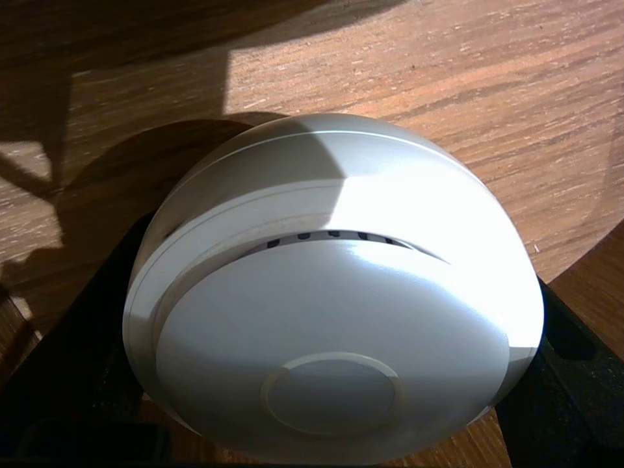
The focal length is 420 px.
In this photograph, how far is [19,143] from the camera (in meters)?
0.110

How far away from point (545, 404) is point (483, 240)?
0.096 ft

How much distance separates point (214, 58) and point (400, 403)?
0.098 meters

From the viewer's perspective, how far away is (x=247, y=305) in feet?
0.208

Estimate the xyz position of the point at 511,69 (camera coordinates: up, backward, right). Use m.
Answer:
(0.054, -0.144, 0.065)

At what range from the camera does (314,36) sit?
0.397 ft

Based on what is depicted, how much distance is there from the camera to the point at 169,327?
66 millimetres

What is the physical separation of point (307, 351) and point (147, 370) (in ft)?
0.099

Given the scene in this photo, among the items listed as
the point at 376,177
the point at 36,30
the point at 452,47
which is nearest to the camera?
the point at 376,177

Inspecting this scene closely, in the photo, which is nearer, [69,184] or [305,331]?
[305,331]

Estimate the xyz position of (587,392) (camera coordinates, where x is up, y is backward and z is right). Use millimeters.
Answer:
(-24, -66, 41)

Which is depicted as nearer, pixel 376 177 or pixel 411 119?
pixel 376 177

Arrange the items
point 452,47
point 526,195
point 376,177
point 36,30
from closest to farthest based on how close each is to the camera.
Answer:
point 376,177 → point 36,30 → point 452,47 → point 526,195

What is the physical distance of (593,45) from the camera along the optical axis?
5.91 inches

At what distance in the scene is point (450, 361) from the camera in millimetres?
70

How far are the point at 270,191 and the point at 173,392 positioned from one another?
4.1 centimetres

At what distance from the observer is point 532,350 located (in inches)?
2.90

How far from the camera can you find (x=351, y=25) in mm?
122

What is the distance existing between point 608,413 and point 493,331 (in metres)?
0.018

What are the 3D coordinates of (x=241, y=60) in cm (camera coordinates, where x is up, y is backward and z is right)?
(4.8, -11.8, -2.0)

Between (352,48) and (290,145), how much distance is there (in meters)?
0.071

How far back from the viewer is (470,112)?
0.147 meters
